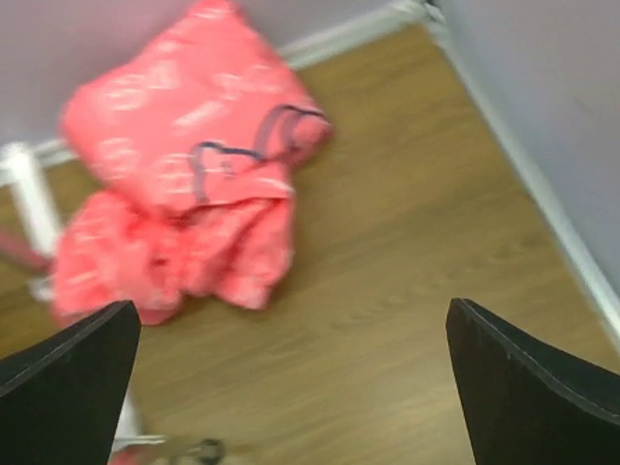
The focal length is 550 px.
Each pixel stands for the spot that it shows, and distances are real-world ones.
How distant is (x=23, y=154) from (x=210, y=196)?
27.0cm

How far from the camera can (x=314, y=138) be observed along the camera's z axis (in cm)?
55.9

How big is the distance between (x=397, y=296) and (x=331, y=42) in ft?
1.059

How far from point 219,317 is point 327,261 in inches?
4.63

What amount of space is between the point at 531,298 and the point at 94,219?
0.419m

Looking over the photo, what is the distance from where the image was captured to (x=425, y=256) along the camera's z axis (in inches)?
20.67

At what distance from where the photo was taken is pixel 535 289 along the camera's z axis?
497 mm

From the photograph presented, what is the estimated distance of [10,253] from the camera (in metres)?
0.477

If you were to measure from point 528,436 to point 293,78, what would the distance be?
1.718 ft

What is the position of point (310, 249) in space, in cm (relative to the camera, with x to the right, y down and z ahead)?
(0.1, 1.7, 54.5)

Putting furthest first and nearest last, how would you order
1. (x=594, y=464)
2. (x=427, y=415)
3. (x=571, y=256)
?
(x=571, y=256) > (x=427, y=415) > (x=594, y=464)

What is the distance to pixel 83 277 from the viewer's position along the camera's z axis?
51.6cm

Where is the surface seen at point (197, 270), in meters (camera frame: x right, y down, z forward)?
(-0.101, 0.034, 0.495)

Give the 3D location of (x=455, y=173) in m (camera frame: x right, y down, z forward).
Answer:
(0.147, -0.059, 0.554)

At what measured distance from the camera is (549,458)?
0.085m

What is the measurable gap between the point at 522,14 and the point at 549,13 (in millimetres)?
44

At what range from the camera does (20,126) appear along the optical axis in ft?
2.046

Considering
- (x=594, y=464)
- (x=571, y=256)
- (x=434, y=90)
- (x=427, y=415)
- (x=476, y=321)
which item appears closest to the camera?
(x=594, y=464)

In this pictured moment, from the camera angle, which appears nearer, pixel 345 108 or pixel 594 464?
pixel 594 464

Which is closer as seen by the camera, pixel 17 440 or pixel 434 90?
pixel 17 440

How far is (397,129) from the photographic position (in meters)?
0.585

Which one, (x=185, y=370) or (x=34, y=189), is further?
(x=34, y=189)

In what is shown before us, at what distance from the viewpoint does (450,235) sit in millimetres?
529
